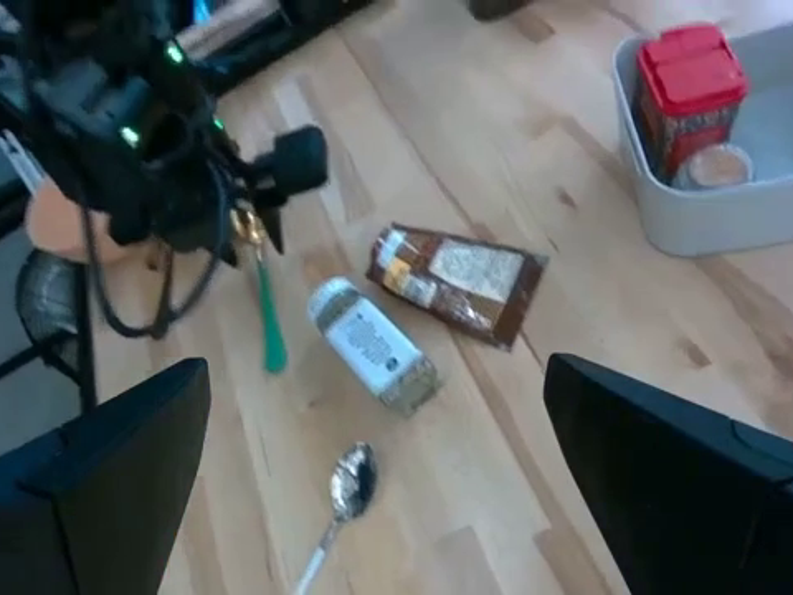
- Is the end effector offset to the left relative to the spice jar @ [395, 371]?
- Yep
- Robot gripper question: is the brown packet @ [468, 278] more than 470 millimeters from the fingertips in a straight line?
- Nope
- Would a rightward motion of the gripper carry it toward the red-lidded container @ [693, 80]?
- Yep
